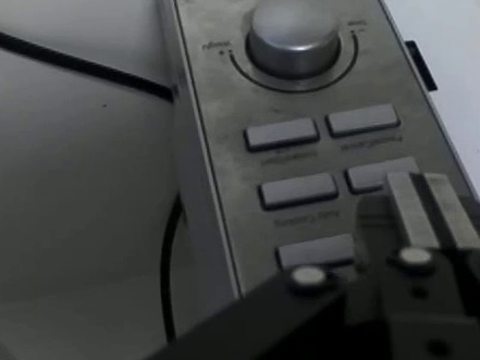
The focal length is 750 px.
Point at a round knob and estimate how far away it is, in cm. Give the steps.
Pixel: (293, 37)
Opposite edges: (245, 38), (340, 38)
Apparent span = 340 - 245 = 95 px
Real span: about 3.2 cm
Distance from the camera = focal length * real span / apparent span = 750 * 3.2 / 95 = 25.3 cm
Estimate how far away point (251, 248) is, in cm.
21.2
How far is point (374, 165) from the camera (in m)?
0.23
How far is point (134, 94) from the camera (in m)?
0.39
